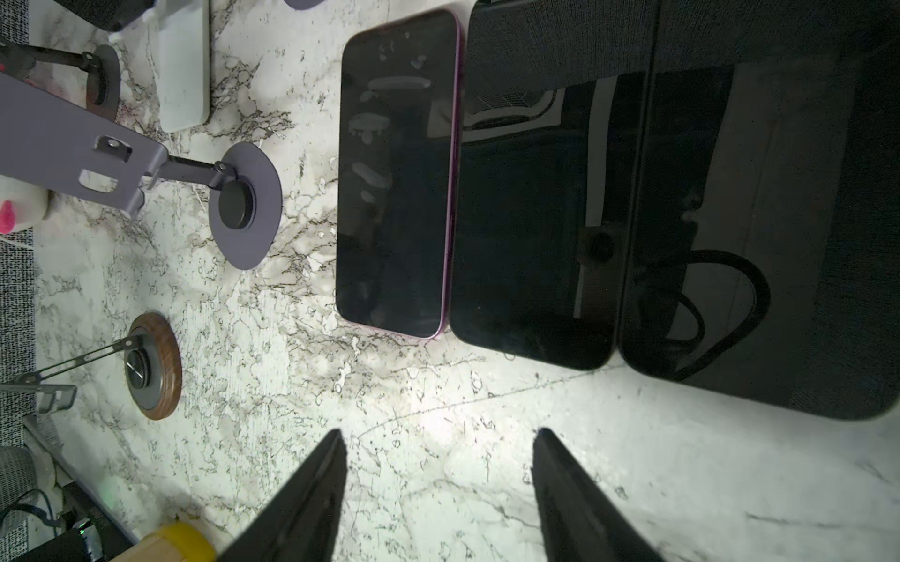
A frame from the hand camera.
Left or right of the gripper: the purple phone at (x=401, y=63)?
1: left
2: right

1: left

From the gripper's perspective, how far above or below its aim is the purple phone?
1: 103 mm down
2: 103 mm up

2: 103 mm up

